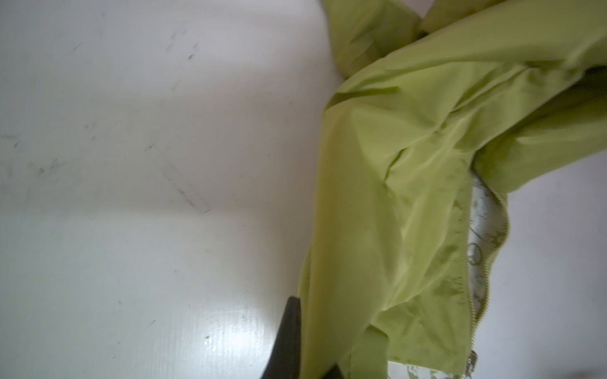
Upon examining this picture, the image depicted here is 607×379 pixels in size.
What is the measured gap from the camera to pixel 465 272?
0.903 ft

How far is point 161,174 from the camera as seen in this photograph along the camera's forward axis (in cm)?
22.9

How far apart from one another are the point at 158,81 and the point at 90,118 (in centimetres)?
7.6

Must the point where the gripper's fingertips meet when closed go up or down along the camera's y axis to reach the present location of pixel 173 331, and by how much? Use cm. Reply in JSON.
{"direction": "down", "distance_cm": 8.3}

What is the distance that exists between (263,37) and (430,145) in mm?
247

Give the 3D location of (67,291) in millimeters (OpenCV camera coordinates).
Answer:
(-221, 89, 198)

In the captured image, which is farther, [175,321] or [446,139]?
[446,139]

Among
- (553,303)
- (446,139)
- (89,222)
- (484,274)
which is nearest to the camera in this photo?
(89,222)

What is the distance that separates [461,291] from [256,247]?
26.3 cm

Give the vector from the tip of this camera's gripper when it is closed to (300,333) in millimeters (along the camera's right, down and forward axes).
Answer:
(0, -2, -17)

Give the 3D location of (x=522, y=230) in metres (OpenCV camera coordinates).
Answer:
(0.362, 0.063, 0.348)

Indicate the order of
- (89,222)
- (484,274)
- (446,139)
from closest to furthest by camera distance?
(89,222) < (446,139) < (484,274)

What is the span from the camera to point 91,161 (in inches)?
8.51

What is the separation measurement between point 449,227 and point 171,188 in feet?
1.130

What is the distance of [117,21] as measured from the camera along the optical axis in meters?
0.240

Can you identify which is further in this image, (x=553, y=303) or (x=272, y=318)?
(x=553, y=303)

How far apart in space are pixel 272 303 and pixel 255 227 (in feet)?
0.268

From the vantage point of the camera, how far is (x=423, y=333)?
255 mm

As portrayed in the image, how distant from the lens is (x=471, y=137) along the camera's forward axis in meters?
0.257

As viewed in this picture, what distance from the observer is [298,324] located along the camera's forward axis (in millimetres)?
75

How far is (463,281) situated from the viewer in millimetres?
272

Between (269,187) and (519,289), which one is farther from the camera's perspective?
(519,289)

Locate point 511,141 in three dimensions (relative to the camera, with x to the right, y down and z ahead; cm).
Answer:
(23.5, -5.1, 23.8)

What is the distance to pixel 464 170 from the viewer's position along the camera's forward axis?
28.6 cm

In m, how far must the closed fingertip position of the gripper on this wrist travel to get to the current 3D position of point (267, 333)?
0.173

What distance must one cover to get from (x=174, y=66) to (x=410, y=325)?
0.405 metres

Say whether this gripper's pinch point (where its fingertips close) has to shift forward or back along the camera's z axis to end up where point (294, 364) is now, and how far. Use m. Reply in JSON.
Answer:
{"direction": "back", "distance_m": 0.033}
